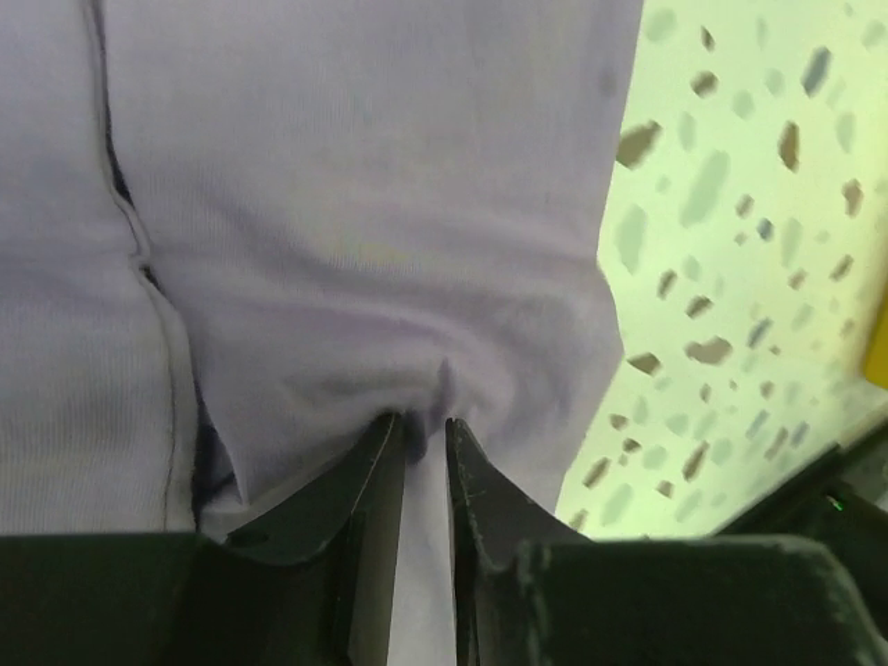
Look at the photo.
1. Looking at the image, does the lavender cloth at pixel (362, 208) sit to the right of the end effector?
nope
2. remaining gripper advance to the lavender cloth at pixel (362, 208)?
about 20 mm
